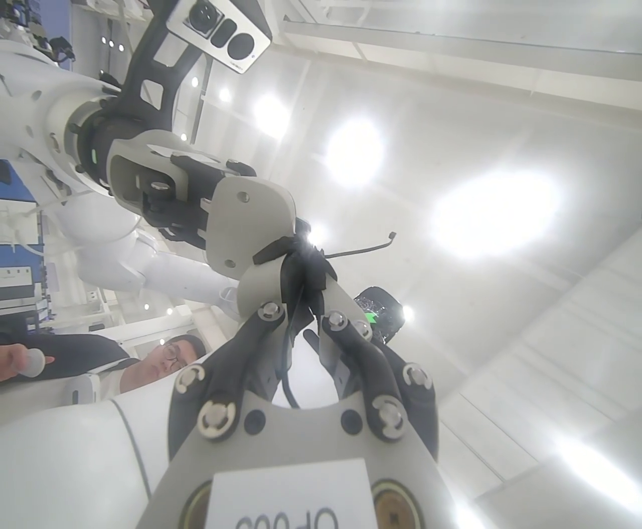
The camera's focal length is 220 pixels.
In camera coordinates, the spot at pixel (357, 272) has a depth of 5.13 m.
Relative to the camera, the spot at pixel (513, 429) sits at a depth of 3.63 m.
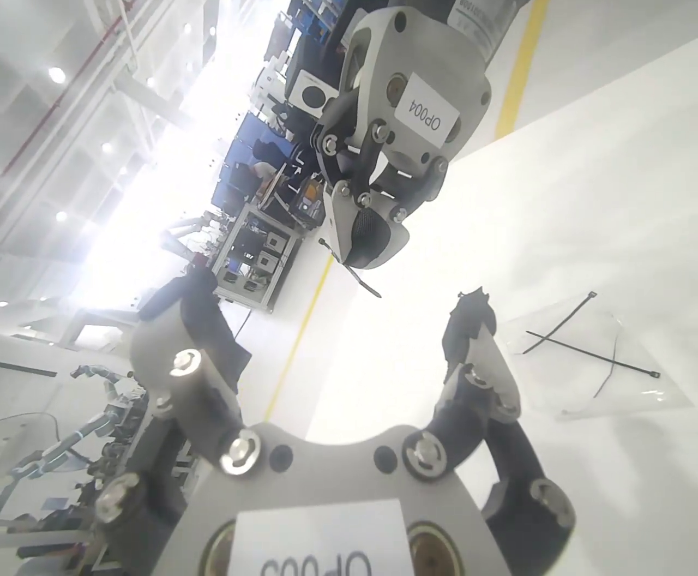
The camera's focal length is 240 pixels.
In camera coordinates, the spot at pixel (375, 257) has a depth of 0.18 m.
Relative to the camera, the spot at pixel (176, 252) sits at a depth of 3.35 m.
